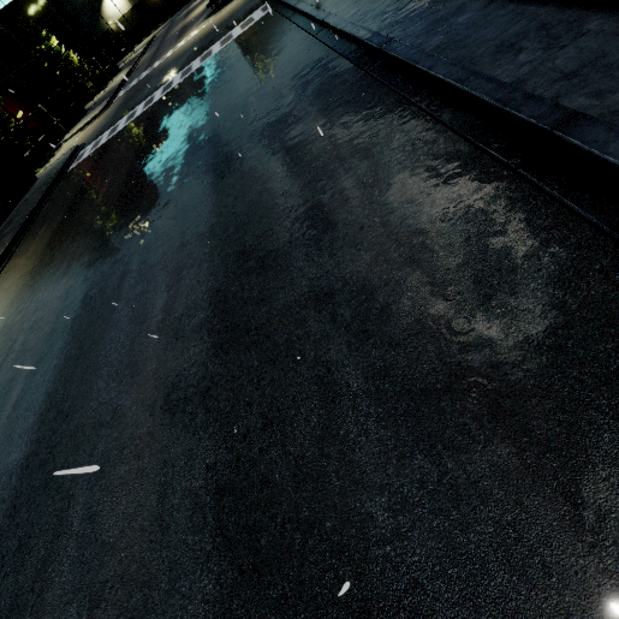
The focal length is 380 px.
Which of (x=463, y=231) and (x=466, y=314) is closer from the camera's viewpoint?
(x=466, y=314)

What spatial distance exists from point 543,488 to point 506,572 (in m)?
0.56

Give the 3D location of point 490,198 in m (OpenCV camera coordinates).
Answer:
(1.96, -1.21, 4.20)

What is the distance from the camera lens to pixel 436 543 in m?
2.75

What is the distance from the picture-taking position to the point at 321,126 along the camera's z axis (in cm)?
740

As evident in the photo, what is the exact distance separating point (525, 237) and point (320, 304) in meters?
2.21

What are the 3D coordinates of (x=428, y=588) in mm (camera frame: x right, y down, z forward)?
(755, 1778, 2643)

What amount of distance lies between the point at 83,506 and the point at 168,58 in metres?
34.8

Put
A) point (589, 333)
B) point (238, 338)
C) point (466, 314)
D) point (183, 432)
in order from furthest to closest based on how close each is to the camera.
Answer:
1. point (238, 338)
2. point (183, 432)
3. point (466, 314)
4. point (589, 333)

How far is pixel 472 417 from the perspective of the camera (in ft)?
10.1

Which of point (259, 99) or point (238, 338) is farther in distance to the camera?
point (259, 99)

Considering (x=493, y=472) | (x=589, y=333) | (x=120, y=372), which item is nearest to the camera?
(x=493, y=472)

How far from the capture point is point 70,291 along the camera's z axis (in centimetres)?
928

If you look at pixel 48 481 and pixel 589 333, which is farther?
pixel 48 481

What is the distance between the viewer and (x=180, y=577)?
139 inches

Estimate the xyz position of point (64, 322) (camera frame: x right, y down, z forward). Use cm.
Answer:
(-545, 28, 831)

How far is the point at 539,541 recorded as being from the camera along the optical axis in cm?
251

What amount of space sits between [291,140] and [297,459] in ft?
21.1

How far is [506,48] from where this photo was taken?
521 centimetres

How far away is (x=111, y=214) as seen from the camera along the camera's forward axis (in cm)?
1142

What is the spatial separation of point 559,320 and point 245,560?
3.21 m

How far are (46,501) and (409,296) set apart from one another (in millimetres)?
5324

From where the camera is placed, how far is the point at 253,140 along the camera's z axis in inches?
351
